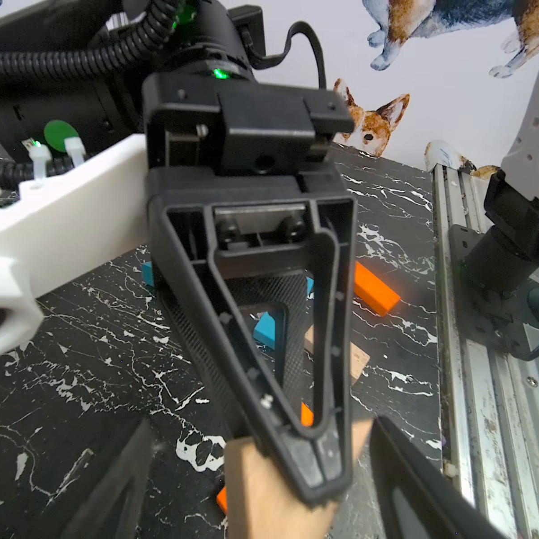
The gripper tips — how far from the wooden block at 267,511? Tell me briefly.
Answer: From the fingertips, the distance to the wooden block at 267,511 comes to 23 mm.
